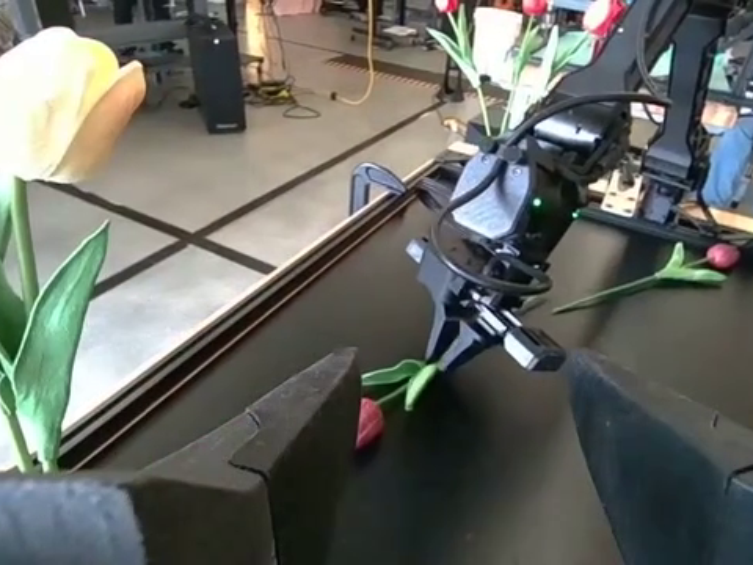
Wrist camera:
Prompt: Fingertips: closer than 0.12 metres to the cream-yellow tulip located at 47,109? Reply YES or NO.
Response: NO.

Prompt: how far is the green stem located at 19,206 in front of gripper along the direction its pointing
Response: 2.5 inches.

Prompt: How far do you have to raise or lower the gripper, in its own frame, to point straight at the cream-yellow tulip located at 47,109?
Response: Up by 2.1 inches.

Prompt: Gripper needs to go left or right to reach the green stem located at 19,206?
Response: Left.

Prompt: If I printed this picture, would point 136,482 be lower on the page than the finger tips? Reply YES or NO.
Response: YES.

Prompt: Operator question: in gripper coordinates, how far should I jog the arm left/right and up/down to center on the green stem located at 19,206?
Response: Left by 5.6 inches, then up by 1.0 inches.

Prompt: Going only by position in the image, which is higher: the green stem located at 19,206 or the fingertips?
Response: The green stem located at 19,206.

